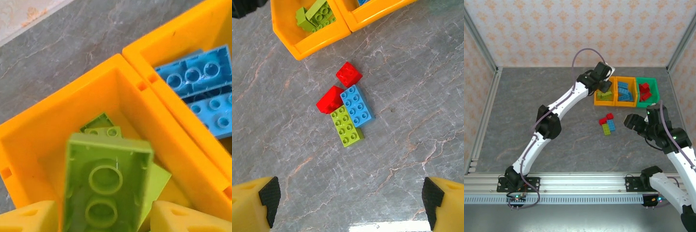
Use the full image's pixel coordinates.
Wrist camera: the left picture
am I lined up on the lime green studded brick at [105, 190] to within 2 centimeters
yes
